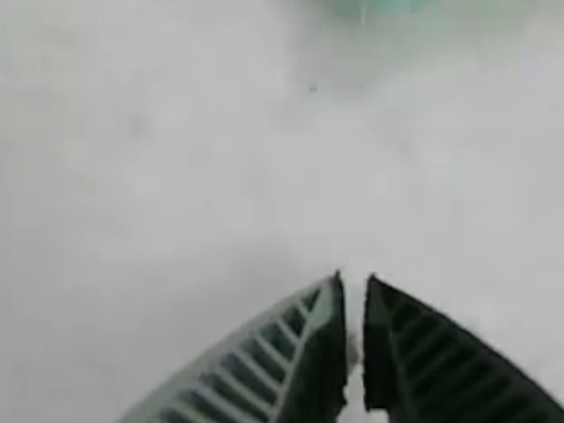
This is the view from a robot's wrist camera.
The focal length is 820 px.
Can you tell how far the surface at (243,309) is from the camera?
1: 0.29 meters 2: 0.21 meters 3: 0.41 meters 4: 0.15 meters
=> 4
In this picture, how far from the camera is the surface at (313,11)?
1: 0.04 meters 2: 0.28 meters 3: 0.15 meters 4: 0.08 meters
=> 3
How far back from the lens is the surface at (418,257)?
1: 0.14 meters 2: 0.05 meters 3: 0.03 meters 4: 0.08 meters
=> 1
What's the distance from my viewpoint to the surface at (402,245)?
1: 0.14 meters 2: 0.37 meters 3: 0.23 meters 4: 0.59 meters
=> 1
Depth reading at the surface at (400,95)?
1: 0.25 meters 2: 0.15 meters
=> 2
Please estimate how far the surface at (400,95) lies from the surface at (402,245).
1: 0.03 meters 2: 0.04 meters
=> 1
